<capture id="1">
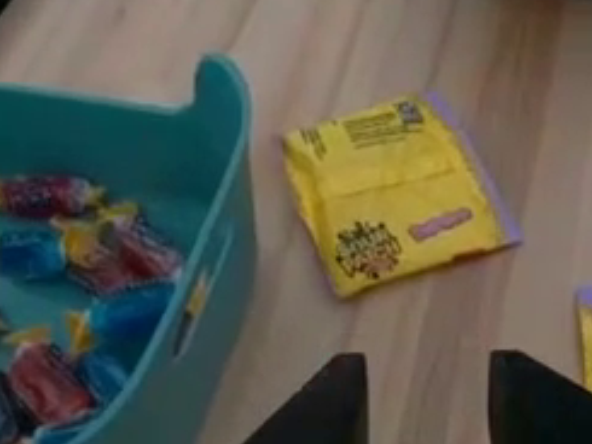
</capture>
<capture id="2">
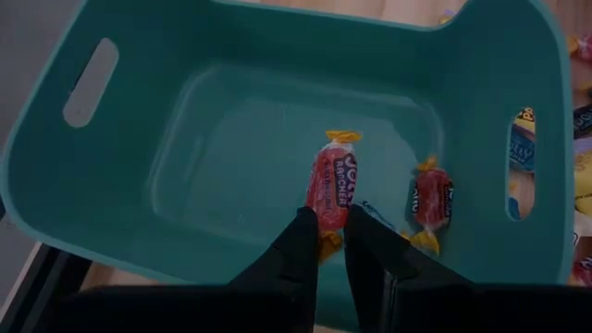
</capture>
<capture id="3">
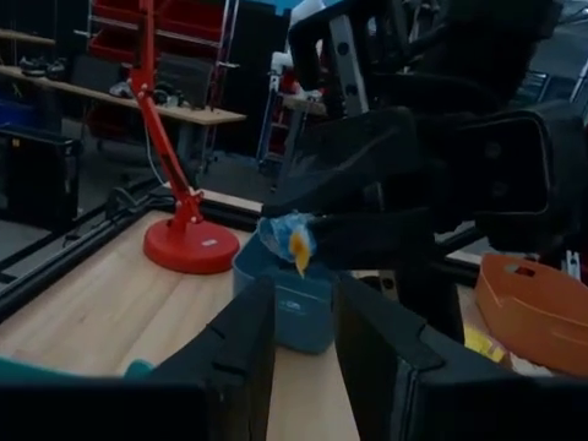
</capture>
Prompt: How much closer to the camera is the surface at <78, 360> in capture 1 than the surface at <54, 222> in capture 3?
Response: 1929 mm

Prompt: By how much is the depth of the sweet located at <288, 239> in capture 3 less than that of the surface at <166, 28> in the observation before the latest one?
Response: 33 mm

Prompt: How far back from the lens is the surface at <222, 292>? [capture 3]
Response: approx. 525 mm

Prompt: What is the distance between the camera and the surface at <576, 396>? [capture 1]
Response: approx. 85 mm

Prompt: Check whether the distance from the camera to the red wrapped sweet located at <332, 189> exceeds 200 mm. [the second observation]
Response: no

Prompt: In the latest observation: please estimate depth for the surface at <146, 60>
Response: approx. 580 mm

